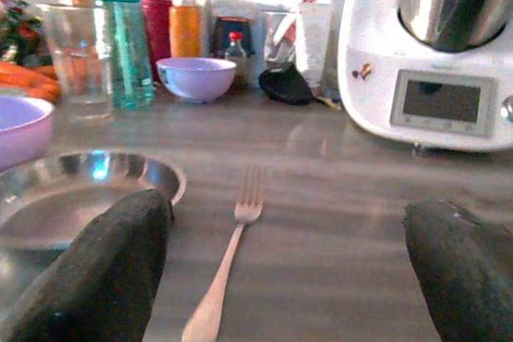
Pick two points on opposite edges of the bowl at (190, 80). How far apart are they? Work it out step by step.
Actual size ~ 12.0 cm
Edge pixels: (161, 80), (232, 80)
Size in pixels = 232 - 161 = 71 px
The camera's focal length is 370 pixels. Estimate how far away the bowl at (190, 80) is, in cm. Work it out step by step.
Distance from the camera = focal length * actual size / size in pixels = 370 * 12.0 / 71 = 62.5 cm
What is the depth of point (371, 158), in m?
0.450
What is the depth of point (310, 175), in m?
0.392
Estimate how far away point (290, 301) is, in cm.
22.3
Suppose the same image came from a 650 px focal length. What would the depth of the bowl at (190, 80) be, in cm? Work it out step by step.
Distance from the camera = focal length * actual size / size in pixels = 650 * 12.0 / 71 = 109.9 cm
